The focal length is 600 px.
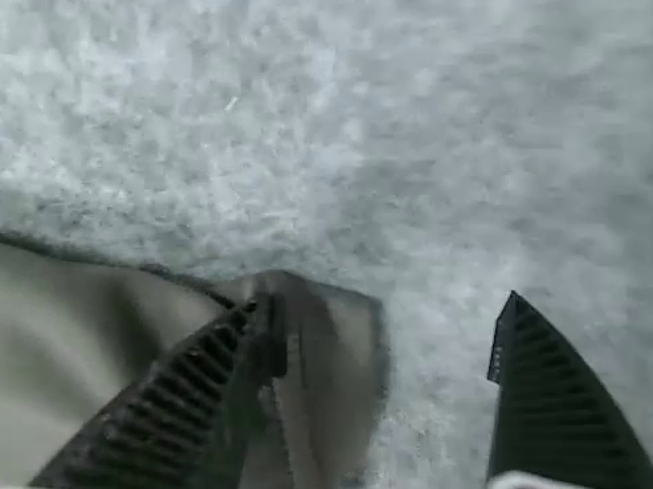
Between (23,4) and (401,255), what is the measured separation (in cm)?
8.9

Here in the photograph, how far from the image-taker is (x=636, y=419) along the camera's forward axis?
14.3 cm

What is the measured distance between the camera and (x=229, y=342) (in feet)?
0.38

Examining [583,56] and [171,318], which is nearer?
[583,56]

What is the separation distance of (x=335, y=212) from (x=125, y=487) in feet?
0.22

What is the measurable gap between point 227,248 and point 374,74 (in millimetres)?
48

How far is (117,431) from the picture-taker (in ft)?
0.29

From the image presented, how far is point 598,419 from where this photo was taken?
9.1 cm

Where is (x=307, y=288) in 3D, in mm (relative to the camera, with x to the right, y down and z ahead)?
(-4, 10, 134)

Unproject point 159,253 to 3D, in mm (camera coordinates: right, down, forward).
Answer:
(-37, 2, 133)

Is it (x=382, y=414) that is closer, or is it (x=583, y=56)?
(x=583, y=56)

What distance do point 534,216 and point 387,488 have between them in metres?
0.08

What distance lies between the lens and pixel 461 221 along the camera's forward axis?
12.5 cm

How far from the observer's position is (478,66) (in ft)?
0.37

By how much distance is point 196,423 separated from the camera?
9.5 centimetres

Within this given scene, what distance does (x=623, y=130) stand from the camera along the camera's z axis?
0.12 meters

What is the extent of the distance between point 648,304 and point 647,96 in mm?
45

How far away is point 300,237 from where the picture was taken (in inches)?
5.09

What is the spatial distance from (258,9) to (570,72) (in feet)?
0.19

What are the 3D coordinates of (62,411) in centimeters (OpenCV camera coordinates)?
(-6.0, 3.8, 13.8)

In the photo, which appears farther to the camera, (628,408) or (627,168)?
(628,408)
